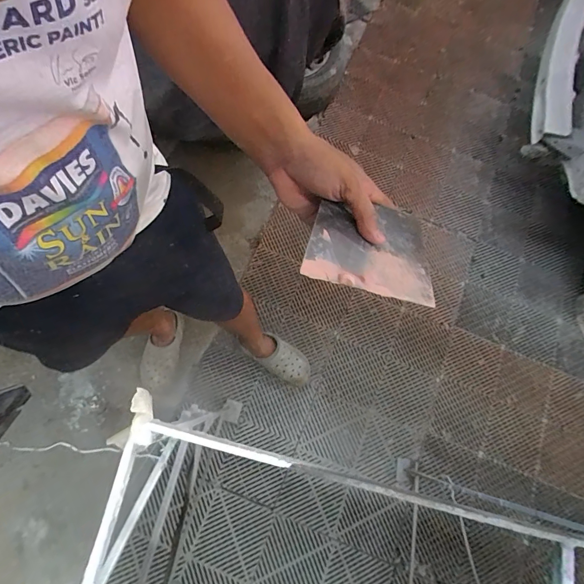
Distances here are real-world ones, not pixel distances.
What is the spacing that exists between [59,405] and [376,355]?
41.28 inches

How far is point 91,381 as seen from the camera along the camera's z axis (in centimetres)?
118.0

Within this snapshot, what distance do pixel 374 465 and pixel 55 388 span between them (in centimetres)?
104.7

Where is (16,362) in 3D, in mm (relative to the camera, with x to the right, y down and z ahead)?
(-898, 231, 1187)

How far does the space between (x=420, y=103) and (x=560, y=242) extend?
2.838 ft

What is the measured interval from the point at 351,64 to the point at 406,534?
1.871 m

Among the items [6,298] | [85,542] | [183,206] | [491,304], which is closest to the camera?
[6,298]

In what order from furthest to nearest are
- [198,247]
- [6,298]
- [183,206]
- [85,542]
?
1. [85,542]
2. [198,247]
3. [183,206]
4. [6,298]

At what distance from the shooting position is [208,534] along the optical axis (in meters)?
1.074

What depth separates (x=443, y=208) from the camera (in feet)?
5.027

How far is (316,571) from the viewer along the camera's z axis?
42.08 inches

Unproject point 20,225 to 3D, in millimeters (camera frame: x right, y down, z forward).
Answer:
(-216, -53, 290)

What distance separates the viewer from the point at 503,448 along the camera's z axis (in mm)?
1176

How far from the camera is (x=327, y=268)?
1.110 feet

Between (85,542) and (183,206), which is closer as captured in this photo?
(183,206)

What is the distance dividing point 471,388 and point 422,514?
435 mm

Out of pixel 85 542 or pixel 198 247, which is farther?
pixel 85 542

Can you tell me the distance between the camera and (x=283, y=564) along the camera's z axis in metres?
1.066

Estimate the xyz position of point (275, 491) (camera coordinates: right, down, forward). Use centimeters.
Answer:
(-5.1, 61.9, 113.2)

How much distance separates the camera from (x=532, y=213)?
1.419m

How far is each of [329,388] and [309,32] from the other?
3.467ft

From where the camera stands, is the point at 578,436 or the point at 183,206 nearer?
the point at 183,206

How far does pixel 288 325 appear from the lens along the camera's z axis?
1314 millimetres
